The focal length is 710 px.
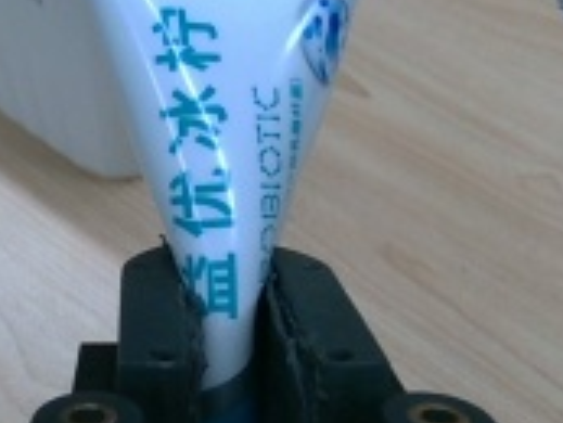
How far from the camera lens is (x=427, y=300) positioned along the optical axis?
10.04 inches

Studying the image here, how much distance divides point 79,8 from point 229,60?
92 millimetres

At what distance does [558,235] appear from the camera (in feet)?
0.904

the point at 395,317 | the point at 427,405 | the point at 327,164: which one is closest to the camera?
the point at 427,405

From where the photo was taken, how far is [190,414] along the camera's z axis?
0.077 m

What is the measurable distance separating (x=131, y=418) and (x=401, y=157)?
0.725 ft

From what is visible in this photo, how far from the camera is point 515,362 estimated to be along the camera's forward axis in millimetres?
252

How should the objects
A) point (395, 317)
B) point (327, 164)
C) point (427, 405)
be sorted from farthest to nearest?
point (327, 164)
point (395, 317)
point (427, 405)

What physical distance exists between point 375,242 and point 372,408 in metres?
0.185

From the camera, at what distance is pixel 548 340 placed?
0.257m

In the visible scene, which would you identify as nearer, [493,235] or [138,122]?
[138,122]

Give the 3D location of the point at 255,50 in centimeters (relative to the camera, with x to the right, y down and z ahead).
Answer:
(-0.3, -1.9, 8.6)

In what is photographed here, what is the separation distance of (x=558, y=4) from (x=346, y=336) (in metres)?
0.281

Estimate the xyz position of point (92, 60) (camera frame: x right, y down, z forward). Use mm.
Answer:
(-49, -39, 180)

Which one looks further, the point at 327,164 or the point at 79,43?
the point at 327,164

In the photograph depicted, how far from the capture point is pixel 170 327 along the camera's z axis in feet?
0.265

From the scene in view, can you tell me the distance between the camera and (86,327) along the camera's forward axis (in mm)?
227

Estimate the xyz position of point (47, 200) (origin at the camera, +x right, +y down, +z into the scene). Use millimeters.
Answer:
(-83, -4, 243)

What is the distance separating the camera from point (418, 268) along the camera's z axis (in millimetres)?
260

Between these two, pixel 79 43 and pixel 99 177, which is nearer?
pixel 79 43

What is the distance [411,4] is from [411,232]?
10.3 centimetres

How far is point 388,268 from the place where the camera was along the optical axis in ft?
0.845

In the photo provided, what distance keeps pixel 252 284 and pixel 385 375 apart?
0.070ft
